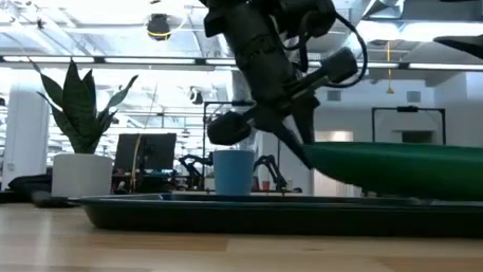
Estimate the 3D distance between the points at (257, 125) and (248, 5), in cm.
14.0
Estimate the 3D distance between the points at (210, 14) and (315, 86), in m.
0.149
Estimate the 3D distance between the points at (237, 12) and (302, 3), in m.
0.077
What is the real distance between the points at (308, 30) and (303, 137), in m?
0.143
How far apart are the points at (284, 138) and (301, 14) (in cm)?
14.9
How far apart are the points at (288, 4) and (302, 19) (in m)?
0.025
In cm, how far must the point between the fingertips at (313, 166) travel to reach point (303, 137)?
3.8
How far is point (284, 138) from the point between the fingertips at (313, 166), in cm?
4.7
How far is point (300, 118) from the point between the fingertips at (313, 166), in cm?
5.9
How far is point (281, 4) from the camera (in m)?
0.398
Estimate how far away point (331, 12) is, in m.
0.415
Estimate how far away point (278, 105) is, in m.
0.401
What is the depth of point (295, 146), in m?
0.382
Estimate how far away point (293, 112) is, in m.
0.371
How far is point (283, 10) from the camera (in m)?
0.398
